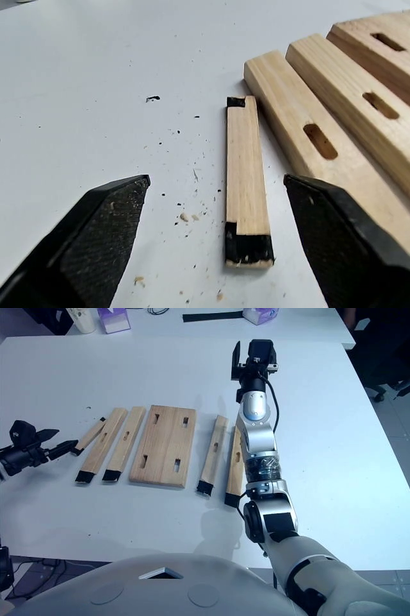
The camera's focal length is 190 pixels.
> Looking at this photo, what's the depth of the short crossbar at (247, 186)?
It's about 12.3cm away.
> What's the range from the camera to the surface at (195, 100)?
I'd say 17.8cm.
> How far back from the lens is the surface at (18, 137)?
That's 16.7cm.
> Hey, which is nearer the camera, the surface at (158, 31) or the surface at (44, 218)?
I'd say the surface at (44, 218).
